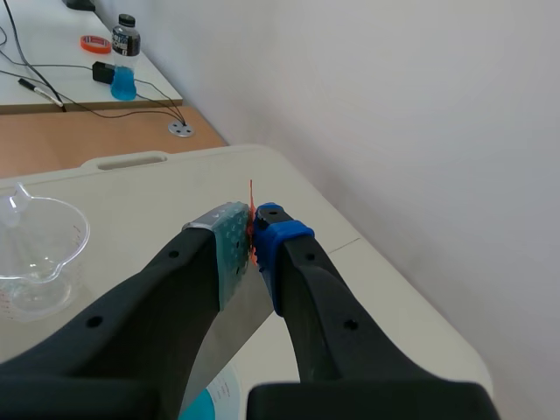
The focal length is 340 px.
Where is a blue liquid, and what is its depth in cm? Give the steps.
Pixel: (123, 89)
Edges: (123, 66), (123, 100)
Size in pixels = 100 - 66 = 34 px
Actual size: about 9.0 cm
Distance = focal length * actual size / size in pixels = 340 * 9.0 / 34 = 90.0 cm
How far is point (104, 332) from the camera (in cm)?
6.0
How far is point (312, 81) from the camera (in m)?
0.741
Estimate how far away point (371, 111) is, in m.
0.658
